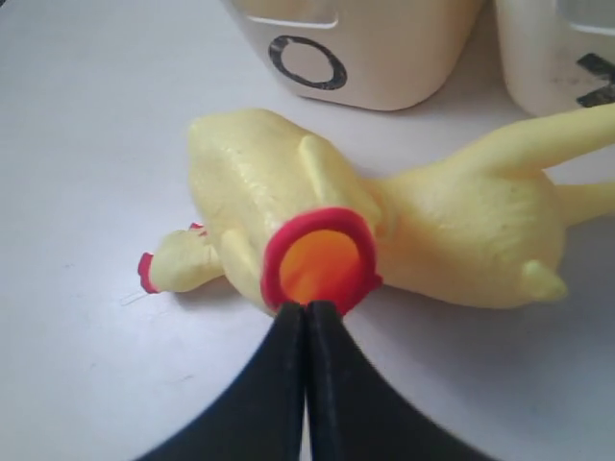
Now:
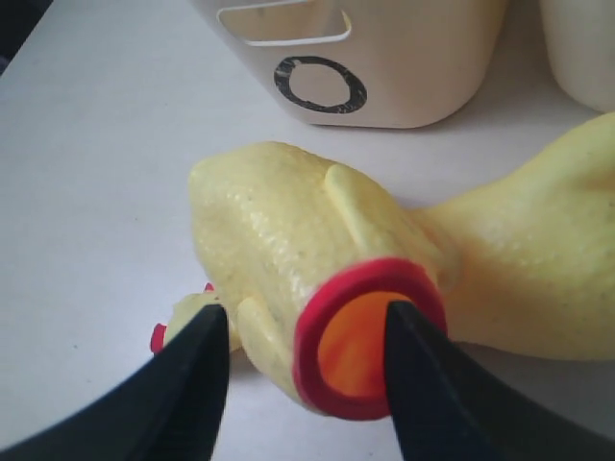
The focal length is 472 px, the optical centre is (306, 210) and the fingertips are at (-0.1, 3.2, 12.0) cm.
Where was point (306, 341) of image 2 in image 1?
[272, 260]
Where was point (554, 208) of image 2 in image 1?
[471, 189]
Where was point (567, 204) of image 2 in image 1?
[481, 186]
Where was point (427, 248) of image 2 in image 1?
[370, 206]
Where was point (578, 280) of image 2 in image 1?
[479, 243]
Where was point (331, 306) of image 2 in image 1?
[291, 237]
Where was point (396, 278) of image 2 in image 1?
[342, 222]
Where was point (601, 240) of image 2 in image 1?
[500, 216]
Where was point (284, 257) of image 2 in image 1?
[263, 199]
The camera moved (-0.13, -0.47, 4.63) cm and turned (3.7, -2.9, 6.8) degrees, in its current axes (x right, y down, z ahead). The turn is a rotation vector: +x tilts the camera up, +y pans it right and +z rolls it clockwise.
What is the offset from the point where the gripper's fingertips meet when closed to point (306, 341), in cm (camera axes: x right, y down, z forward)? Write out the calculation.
Match in image 1: (272, 260)
Lens distortion: small
Without the rotation = (272, 260) rotated by (-3.7, 2.9, -6.8) degrees = (304, 293)
Parallax in y = 293 - 341 = -48 px
Pixels from centre = 293 - 210 = 83 px
Depth = (focal length × move down - pixels from centre × move ahead) / parallax = (472 × (-0.47) - 83 × 4.63) / (-48) = (-221.84 - 384.29) / (-48) = -606.13 / (-48) = 12.6 cm
Right of the camera = (x - centre x) × depth / focal length = (306 - 306) × 12.6 / 472 = 0.0 cm
Down from the camera = (y - centre y) × depth / focal length = (341 - 210) × 12.6 / 472 = 3.5 cm
Offset = (right, down, depth) - fingertips = (0.0, 3.5, 12.6) - (-0.1, 3.2, 12.0) = (0.1, 0.3, 0.6) cm
Between the fingers? yes
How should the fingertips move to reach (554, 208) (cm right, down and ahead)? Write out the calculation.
Match in image 1: (471, 189)
Lens distortion: small
Without the rotation = (471, 189) rotated by (-3.7, 2.9, -6.8) degrees = (496, 198)
Parallax in x = 496 - 554 = -58 px
Pixels from centre = 496 - 306 = 190 px
Depth = (focal length × move right - pixels from centre × move ahead) / parallax = (472 × (-0.13) - 190 × 4.63) / (-58) = (-61.36 - 879.7) / (-58) = -941.06 / (-58) = 16.2 cm
Right of the camera = (x - centre x) × depth / focal length = (554 - 306) × 16.2 / 472 = 8.5 cm
Down from the camera = (y - centre y) × depth / focal length = (208 - 210) × 16.2 / 472 = -0.1 cm
Offset = (right, down, depth) - fingertips = (8.5, -0.1, 16.2) - (-0.1, 3.2, 12.0) = (8.6, -3.3, 4.2) cm
Between the fingers? no
